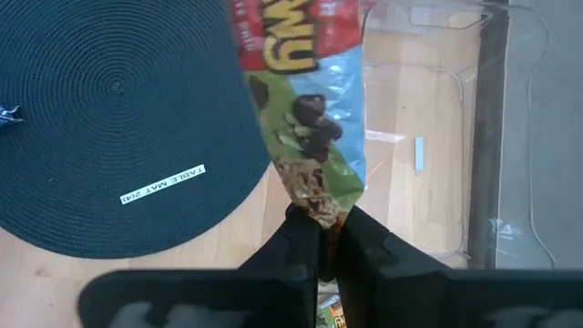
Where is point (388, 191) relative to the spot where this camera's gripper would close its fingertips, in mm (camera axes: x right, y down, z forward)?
(104, 15, 236)

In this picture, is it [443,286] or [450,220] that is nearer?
[443,286]

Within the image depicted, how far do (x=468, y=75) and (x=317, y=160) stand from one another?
0.377 m

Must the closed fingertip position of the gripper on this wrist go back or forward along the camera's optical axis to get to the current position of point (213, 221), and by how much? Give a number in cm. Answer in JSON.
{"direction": "forward", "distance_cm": 21.8}

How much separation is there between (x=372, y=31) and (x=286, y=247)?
1.187 ft

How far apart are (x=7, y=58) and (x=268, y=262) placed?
0.438 metres

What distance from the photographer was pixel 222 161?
334 millimetres

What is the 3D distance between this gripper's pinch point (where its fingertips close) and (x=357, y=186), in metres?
0.033

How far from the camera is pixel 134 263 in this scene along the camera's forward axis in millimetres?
318

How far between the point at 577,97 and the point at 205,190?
18.44 inches

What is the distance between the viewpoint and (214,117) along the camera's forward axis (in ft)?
1.110

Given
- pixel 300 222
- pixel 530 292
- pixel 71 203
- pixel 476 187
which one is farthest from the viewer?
pixel 476 187

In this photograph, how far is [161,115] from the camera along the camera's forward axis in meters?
0.335

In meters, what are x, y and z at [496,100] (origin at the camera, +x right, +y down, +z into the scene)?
(0.246, -0.075, 0.346)

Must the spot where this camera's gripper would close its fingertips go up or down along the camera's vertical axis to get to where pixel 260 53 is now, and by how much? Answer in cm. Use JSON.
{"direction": "up", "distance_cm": 4.4}

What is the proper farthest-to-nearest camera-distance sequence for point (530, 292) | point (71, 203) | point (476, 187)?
point (476, 187) → point (71, 203) → point (530, 292)

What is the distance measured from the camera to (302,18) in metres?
0.063

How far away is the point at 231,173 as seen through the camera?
33.4 cm

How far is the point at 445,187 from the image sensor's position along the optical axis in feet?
1.147

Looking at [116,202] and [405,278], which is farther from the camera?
[116,202]

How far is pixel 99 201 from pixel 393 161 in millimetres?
336

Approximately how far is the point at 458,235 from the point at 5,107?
1.760ft

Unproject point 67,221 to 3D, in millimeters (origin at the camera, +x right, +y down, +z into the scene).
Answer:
(-243, 64, 316)

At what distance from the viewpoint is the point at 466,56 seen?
1.206ft

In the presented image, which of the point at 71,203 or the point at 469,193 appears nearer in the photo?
the point at 71,203

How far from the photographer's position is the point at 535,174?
0.341 meters

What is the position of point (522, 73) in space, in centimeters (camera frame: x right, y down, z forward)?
(28.2, -10.9, 35.3)
